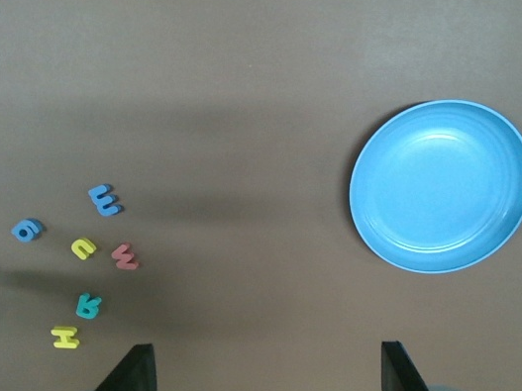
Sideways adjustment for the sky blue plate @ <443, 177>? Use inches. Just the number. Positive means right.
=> +7.2
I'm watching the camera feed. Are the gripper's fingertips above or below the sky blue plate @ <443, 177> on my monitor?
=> below
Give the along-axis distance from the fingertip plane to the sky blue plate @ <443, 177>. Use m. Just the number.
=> 0.277
